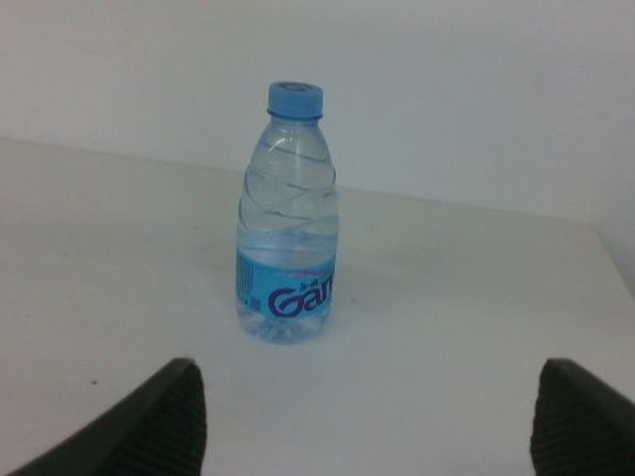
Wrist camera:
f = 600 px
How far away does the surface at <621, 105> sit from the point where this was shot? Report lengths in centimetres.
The depth is 59.1 centimetres.
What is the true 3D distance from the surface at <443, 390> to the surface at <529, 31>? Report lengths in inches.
My estimate is 14.6 inches.
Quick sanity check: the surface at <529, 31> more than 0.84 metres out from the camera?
no
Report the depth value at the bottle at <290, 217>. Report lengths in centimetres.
About 36.7 centimetres from the camera.
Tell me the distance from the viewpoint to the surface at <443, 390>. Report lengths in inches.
Roughly 15.4 inches.
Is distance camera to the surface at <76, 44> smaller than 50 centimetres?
no
